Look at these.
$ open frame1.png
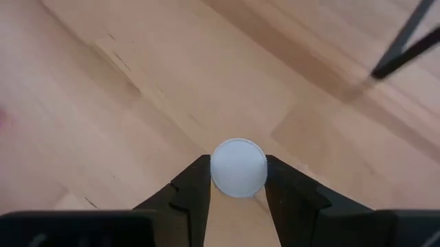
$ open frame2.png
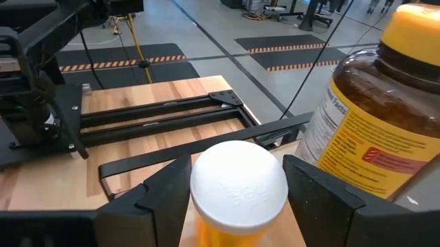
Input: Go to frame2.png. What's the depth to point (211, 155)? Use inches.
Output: Maybe 4.2 in.
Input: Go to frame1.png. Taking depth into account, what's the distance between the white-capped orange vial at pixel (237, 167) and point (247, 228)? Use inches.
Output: Around 3.6 in, point to point.
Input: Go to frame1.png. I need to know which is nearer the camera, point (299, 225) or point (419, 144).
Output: Point (299, 225) is the nearer one.
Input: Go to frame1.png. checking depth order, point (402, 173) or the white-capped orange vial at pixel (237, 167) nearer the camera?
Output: The white-capped orange vial at pixel (237, 167), it seems.
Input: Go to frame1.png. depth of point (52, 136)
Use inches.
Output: Approximately 7.1 in.
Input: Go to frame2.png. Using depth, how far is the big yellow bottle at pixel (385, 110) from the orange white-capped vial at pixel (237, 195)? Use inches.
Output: I get 3.2 in.
